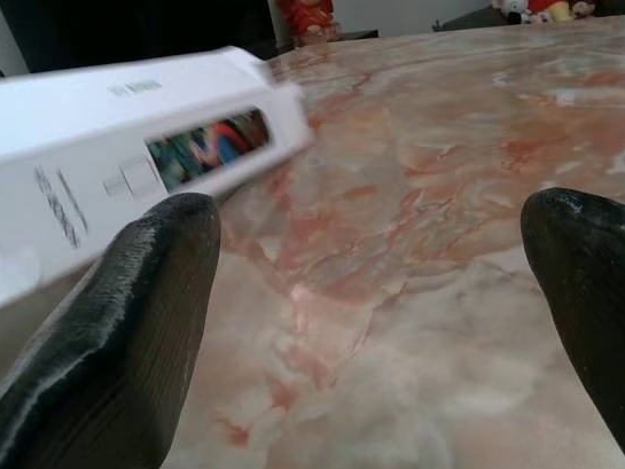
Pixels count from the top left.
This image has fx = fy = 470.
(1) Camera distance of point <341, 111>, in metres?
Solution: 0.497m
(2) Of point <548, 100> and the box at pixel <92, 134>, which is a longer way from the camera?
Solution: point <548, 100>
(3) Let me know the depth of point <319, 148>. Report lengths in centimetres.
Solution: 40.3cm
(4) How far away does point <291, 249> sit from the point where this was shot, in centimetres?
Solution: 27.5cm
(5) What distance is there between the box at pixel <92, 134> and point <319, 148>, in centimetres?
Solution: 20.8cm
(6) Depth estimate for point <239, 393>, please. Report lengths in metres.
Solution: 0.198m
